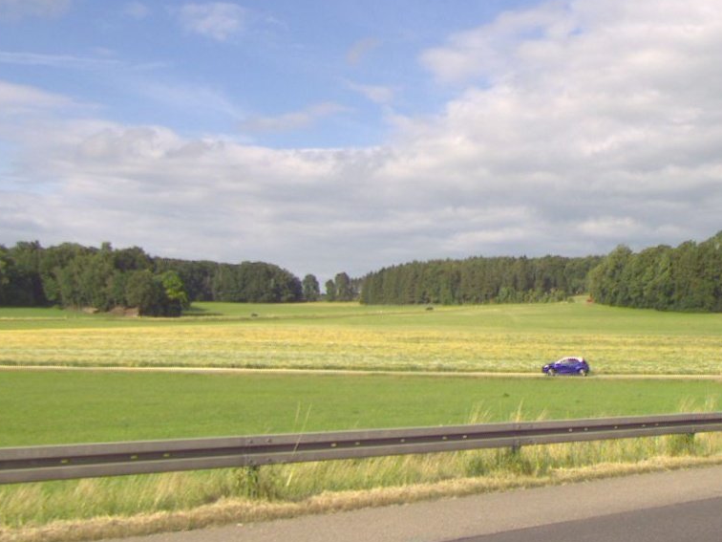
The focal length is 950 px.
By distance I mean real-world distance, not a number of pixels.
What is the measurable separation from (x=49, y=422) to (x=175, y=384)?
2919cm

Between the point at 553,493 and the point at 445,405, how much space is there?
125 ft

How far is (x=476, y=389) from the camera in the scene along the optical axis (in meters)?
62.1

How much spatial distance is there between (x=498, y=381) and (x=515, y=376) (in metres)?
4.25

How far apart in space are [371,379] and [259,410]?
27727 mm

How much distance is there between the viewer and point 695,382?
228ft

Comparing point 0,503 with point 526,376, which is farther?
point 526,376

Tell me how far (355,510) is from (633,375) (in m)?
67.6

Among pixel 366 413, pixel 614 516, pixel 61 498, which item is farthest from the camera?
pixel 366 413

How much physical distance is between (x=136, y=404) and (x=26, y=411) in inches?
229

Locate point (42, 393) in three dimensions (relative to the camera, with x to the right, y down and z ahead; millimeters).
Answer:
(-19670, 7327, 59604)

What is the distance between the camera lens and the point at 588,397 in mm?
55229

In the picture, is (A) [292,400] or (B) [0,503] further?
(A) [292,400]

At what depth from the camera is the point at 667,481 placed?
1169 cm

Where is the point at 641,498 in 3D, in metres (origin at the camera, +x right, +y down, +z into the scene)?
(3.09, 2.40, 10.11)

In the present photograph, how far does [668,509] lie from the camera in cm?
942

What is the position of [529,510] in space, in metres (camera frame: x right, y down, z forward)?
(1.69, 2.31, 9.28)

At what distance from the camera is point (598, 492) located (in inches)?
417

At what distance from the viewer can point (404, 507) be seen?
385 inches

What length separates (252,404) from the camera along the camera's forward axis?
1975 inches

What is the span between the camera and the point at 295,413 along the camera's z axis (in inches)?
1745

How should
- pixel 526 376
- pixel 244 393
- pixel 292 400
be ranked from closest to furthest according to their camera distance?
pixel 292 400, pixel 244 393, pixel 526 376

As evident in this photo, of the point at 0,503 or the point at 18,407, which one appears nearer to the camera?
the point at 0,503
